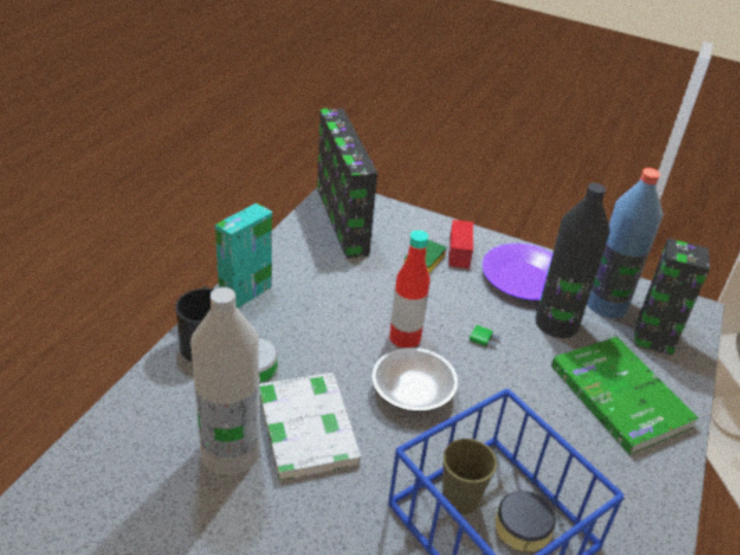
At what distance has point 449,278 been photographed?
62.75 inches

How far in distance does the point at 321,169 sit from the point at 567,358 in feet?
2.286

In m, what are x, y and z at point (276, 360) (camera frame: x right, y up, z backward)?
(-0.155, -0.139, -1.337)

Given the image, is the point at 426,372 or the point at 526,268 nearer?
the point at 426,372

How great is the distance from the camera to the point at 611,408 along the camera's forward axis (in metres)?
1.308

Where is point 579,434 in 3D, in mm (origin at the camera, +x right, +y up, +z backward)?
(349, -263, -1288)

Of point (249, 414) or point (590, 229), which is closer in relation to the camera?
point (249, 414)

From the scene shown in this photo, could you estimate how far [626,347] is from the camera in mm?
1432

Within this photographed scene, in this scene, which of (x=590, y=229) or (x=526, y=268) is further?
(x=526, y=268)

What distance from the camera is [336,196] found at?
163.4 centimetres

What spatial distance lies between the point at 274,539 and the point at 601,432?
0.564 m

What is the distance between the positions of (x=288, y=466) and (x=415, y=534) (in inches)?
8.42

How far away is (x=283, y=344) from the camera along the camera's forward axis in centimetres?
140.9

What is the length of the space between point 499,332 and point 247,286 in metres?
0.476

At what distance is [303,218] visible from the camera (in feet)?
5.641

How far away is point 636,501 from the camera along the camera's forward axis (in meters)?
1.190

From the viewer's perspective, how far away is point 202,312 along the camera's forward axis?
139.8cm
